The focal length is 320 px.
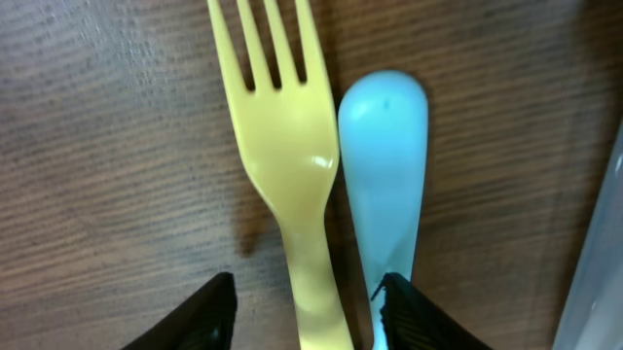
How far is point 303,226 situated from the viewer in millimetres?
93

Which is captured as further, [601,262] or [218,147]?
[601,262]

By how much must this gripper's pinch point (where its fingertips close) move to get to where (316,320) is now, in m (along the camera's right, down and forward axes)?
(0.003, 0.017, 0.015)

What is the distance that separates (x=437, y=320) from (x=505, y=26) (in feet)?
0.225

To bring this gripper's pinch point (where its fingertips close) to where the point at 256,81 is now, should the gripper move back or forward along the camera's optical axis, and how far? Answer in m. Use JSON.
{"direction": "back", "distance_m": 0.020}

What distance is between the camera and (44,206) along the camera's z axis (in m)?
0.095

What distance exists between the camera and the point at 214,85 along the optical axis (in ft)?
0.259

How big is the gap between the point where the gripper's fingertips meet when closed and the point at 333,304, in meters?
0.019

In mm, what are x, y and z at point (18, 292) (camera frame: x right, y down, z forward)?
(-105, 42, 112)

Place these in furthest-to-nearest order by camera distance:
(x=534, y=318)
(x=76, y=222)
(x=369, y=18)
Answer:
(x=534, y=318) → (x=76, y=222) → (x=369, y=18)

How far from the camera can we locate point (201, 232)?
0.330ft

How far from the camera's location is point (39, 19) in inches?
2.82

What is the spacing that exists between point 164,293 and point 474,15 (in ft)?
0.419

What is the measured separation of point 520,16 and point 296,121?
0.058m

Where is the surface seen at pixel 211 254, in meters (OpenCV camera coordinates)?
(-0.033, 0.026, 0.105)

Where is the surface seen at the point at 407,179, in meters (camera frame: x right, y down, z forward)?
(0.026, 0.001, 0.087)

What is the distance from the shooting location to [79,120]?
0.083m

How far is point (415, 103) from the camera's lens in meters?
0.078

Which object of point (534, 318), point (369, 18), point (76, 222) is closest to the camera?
point (369, 18)

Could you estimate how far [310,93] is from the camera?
0.076 metres

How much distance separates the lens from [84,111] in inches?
3.22

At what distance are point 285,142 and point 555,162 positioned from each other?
7.8 cm

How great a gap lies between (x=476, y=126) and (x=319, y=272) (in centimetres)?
6.3

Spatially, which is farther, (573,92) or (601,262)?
(601,262)

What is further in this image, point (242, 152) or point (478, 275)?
point (478, 275)

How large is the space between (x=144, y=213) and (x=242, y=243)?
32 millimetres

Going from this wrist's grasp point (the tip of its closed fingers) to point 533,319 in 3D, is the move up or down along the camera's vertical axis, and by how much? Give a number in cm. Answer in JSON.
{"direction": "down", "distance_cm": 2.3}
